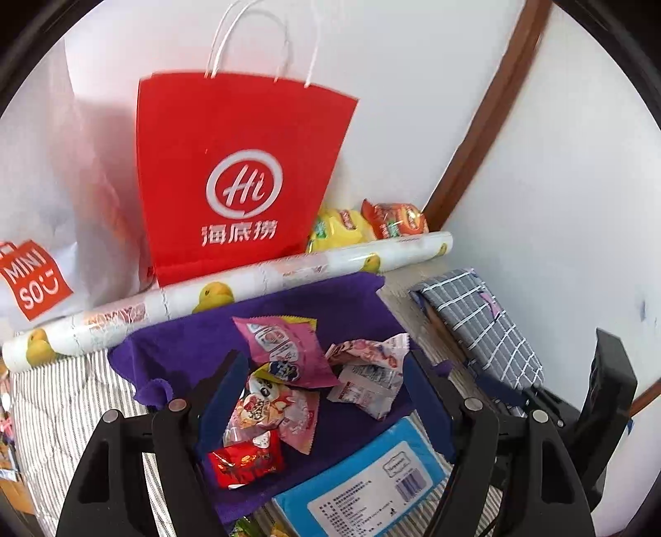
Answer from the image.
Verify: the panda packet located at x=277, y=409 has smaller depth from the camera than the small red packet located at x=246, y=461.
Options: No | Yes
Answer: No
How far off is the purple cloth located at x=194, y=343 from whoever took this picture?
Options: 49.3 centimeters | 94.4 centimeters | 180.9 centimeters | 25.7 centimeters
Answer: 25.7 centimeters
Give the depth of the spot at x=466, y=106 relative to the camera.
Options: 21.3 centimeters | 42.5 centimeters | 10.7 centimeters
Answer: 42.5 centimeters
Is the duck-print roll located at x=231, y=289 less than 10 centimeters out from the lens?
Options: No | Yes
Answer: No
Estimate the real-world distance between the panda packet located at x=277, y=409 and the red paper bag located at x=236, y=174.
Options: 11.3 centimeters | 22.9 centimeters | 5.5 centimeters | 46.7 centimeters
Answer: 22.9 centimeters
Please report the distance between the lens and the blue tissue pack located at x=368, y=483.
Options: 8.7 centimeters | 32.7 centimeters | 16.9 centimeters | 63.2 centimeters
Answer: 16.9 centimeters
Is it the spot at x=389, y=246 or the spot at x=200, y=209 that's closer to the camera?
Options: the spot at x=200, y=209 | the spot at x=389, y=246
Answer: the spot at x=200, y=209
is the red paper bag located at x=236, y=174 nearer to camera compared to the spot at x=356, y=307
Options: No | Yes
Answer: Yes
